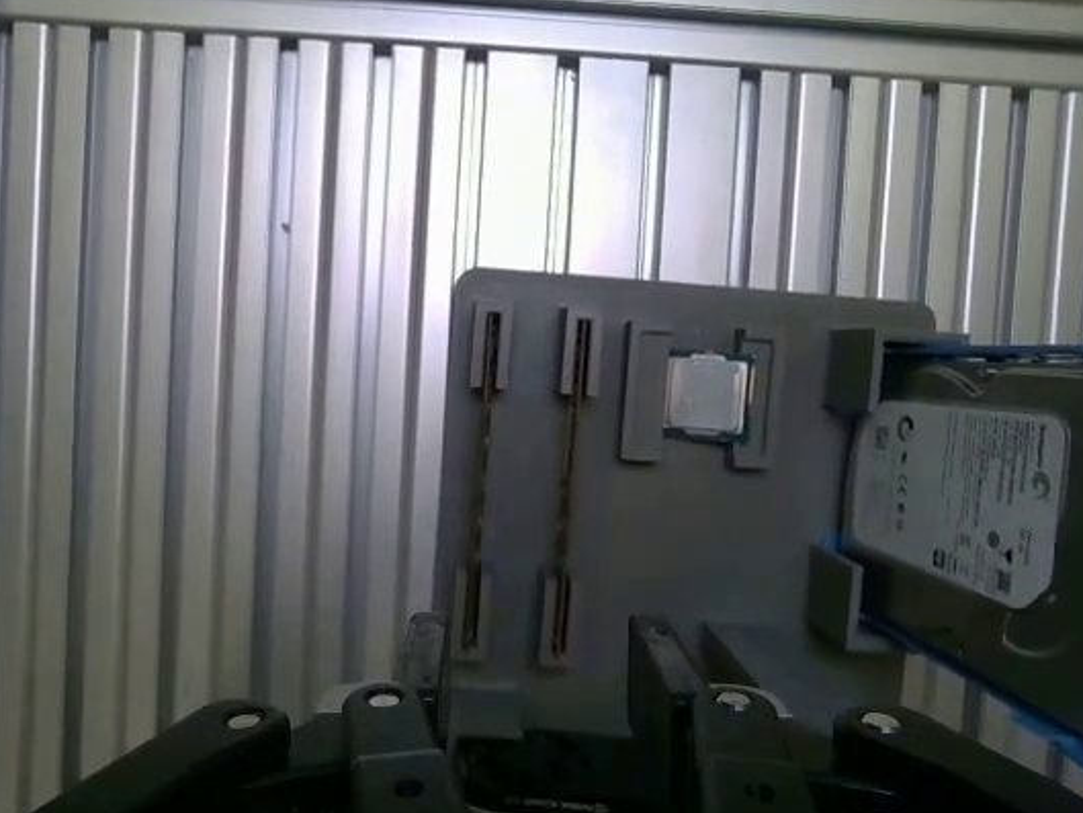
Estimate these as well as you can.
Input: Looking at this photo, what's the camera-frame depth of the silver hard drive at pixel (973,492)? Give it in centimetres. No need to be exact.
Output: 26 cm
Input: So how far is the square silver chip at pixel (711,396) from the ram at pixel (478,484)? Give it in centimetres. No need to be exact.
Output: 10 cm
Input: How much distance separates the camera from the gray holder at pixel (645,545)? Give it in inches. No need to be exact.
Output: 14 in
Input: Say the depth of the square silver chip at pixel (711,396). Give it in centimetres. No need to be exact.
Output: 33 cm
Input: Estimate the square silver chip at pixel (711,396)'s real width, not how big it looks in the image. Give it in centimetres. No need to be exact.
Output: 3 cm
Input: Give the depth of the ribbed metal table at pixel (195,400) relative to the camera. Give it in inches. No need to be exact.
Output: 14 in
